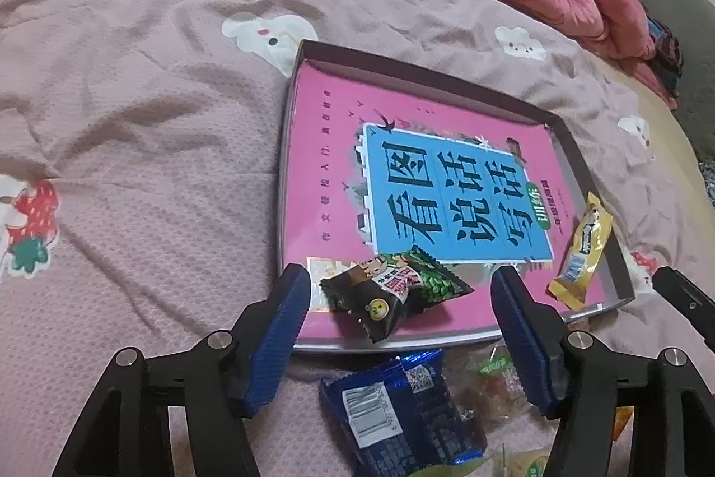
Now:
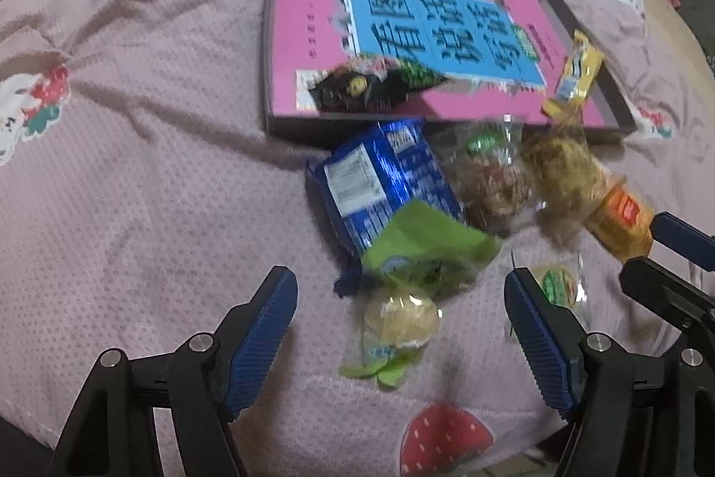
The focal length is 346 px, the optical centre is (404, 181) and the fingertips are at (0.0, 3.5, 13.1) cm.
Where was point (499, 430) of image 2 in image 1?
out of view
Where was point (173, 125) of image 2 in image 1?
[178, 322]
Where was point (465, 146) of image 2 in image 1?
[476, 369]
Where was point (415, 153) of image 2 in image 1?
[433, 394]
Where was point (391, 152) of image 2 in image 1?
[410, 393]
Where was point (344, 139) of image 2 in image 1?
[362, 365]
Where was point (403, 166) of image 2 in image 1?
[421, 406]
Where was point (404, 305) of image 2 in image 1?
out of view
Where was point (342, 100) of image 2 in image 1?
[361, 323]
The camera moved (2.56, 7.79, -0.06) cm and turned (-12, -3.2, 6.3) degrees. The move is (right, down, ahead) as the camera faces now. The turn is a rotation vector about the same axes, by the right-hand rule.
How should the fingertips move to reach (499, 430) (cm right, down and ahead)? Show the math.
In image 1: out of view, so can't triangulate
Estimated depth ≈ 15.5 cm
Right of the camera ≈ 5.5 cm
Down from the camera ≈ 14.3 cm
From the fingertips = (right, down, depth) - fingertips = (5.5, 14.3, 15.5) - (0.0, 3.5, 13.1) = (5.5, 10.8, 2.4) cm
Between the fingers? no
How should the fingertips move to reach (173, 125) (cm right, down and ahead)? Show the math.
In image 1: (178, 322)
Lens distortion: too large to triangulate
Estimated depth ≈ 14.9 cm
Right of the camera ≈ -11.9 cm
Down from the camera ≈ -2.9 cm
From the fingertips = (right, down, depth) - fingertips = (-11.9, -2.9, 14.9) - (0.0, 3.5, 13.1) = (-11.9, -6.4, 1.8) cm
Between the fingers? no
